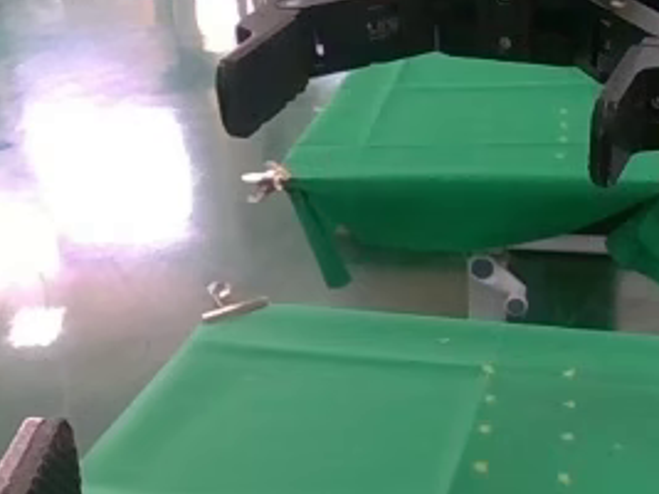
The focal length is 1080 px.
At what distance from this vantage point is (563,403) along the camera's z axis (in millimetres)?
1033

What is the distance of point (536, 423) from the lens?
3.290ft

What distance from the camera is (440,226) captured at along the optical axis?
1778 millimetres

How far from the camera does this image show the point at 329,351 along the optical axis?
3.701ft

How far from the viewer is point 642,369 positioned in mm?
1091

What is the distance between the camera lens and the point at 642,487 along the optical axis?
0.911 meters

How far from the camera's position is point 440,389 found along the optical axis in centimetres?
105.9

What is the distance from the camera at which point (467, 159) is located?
1807 millimetres
